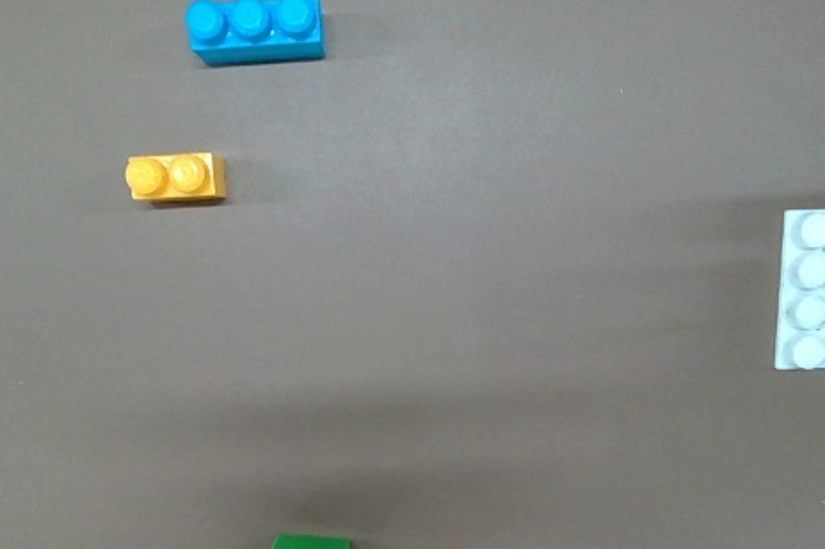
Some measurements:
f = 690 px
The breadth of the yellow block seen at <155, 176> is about 3 cm.
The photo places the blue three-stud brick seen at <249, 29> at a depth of 48 cm.
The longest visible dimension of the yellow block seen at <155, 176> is 7 cm.
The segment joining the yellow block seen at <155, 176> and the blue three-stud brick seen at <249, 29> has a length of 12 cm.
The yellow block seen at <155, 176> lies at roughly 50 cm from the camera.
